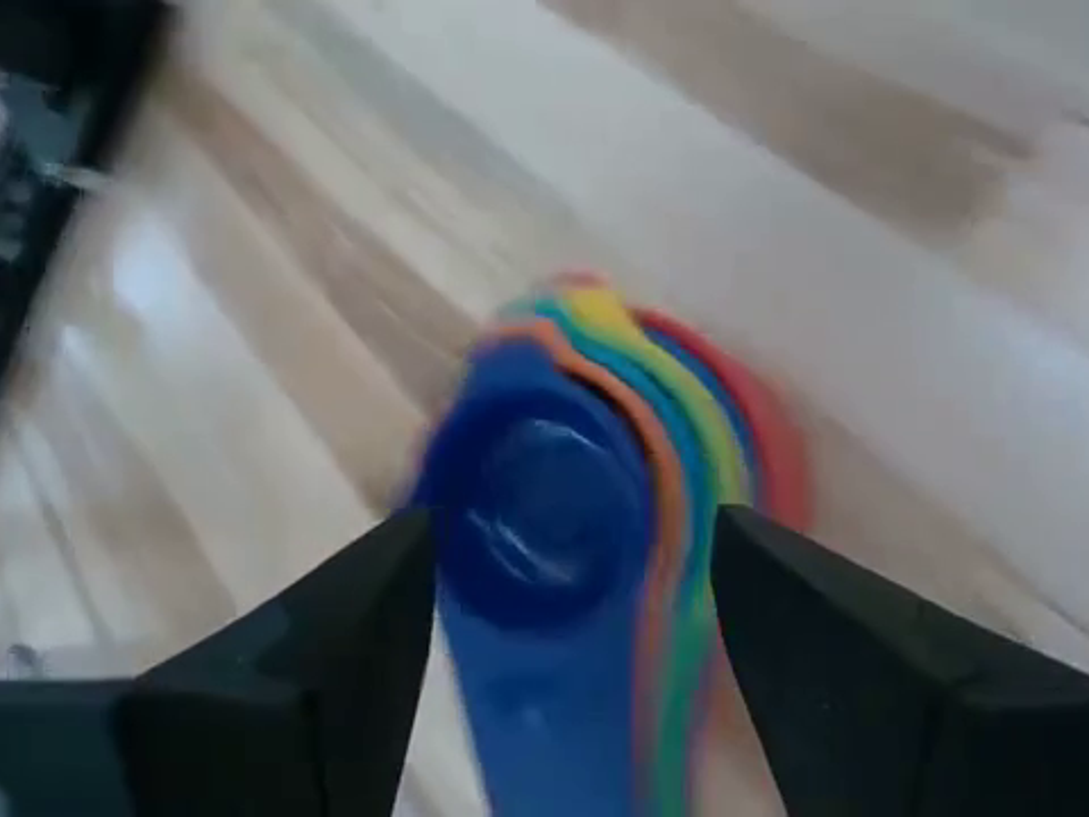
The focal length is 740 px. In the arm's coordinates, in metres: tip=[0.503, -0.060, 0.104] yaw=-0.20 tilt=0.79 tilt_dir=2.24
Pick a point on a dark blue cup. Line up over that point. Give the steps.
Dark blue cup: pixel (534, 523)
Where the gripper would land: (682, 530)
Error right in the image ≈ -0.032 m
Error up in the image ≈ 0.002 m
Image right, in the arm's axes = (cos(yaw), sin(yaw)) = (cos(-0.20), sin(-0.20)) = (0.980, -0.199)
Image up, in the arm's axes = (-sin(yaw), cos(yaw)) = (0.199, 0.980)
Move = error right × image right + error up × image up = -0.032 × (0.980, -0.199) + 0.002 × (0.199, 0.980) = (-0.031, 0.008) m
Target = tip + move = (0.503, -0.060) + (-0.031, 0.008) = (0.472, -0.052) m
Distance to move = √((-0.031)² + 0.008²) = 0.032 m
Lined up before moving (within 0.02 m)? 0.032 ≥ 0.02, so no
